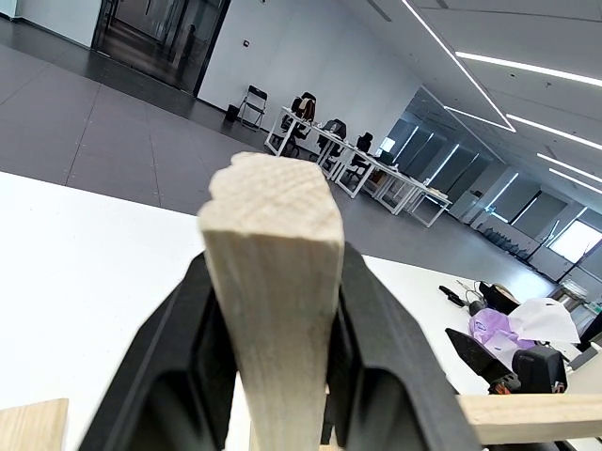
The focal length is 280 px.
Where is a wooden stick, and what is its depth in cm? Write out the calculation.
Location: (285, 287)
Opposite edges: (222, 313), (336, 289)
Size in the image = √((336 − 222)² + (313 − 289)²) = 116 px
Actual size ≈ 2.5 cm
Distance from the camera = focal length × actual size ÷ size in the image = 280 × 2.5 ÷ 116 = 6.0 cm
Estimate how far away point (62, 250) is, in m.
0.29
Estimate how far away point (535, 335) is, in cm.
59.1
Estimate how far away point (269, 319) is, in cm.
6.2
